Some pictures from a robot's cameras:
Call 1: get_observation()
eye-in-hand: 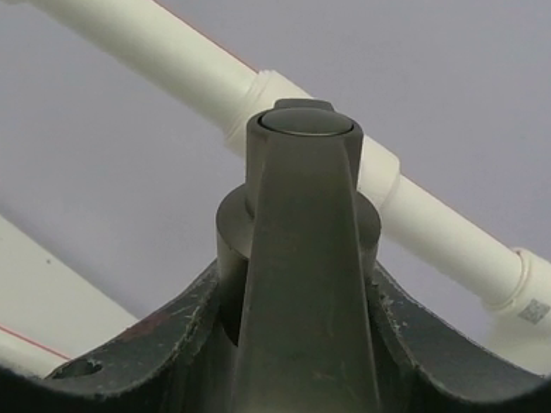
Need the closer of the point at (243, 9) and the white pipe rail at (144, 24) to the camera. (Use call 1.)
That would be the white pipe rail at (144, 24).
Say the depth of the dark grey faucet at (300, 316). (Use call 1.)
It's 8.1 cm away.
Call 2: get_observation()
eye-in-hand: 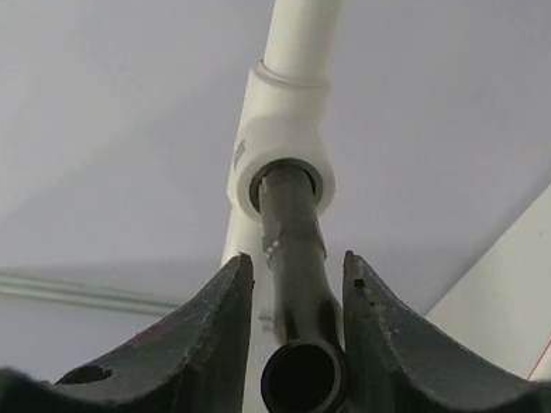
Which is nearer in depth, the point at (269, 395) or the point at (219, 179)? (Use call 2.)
The nearer one is the point at (269, 395).
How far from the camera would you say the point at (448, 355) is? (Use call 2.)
Close to 8.1 cm.
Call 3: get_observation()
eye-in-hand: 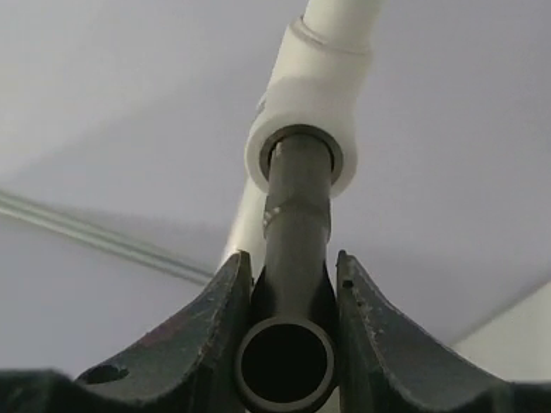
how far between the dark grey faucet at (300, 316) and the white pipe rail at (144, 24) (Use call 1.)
Around 13.2 cm.
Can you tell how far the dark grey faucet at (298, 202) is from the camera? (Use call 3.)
14.8 cm or so.
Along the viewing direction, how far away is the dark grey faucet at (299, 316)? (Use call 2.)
It's roughly 13.0 cm from the lens.
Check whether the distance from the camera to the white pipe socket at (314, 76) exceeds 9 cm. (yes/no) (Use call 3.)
yes
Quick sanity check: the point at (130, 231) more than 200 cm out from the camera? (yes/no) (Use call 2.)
no
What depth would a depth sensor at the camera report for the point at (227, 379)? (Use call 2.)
Looks like 9.0 cm.
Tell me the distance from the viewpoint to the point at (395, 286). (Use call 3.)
Approximately 89.0 cm.
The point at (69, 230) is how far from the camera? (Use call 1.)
The point at (69, 230) sits about 65.3 cm away.
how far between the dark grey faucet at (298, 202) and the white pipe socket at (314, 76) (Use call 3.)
5.1 cm
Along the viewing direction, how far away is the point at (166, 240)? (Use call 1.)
63.0 cm from the camera.
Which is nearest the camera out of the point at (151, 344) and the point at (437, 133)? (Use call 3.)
The point at (151, 344), I think.
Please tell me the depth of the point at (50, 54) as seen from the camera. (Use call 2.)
About 59.5 cm.
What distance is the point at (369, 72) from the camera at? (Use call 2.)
Close to 58.6 cm.
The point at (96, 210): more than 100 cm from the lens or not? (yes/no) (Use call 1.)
no
